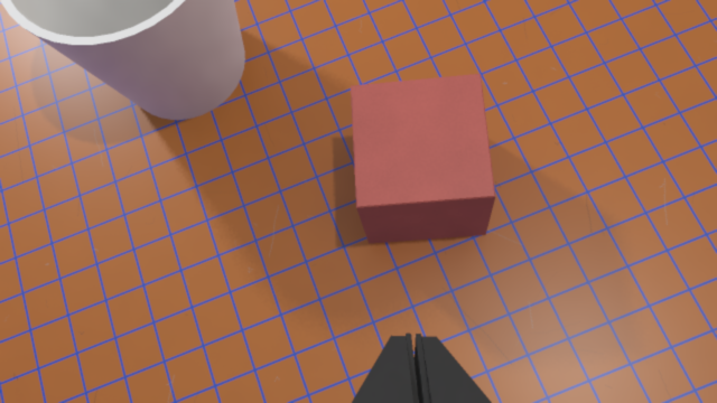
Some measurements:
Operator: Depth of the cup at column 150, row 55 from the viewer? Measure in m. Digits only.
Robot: 0.242
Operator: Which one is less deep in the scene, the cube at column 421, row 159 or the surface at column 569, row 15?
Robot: cube at column 421, row 159
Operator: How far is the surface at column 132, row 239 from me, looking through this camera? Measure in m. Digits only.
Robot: 0.291
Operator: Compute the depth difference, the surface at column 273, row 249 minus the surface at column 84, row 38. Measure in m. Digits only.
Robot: 0.056
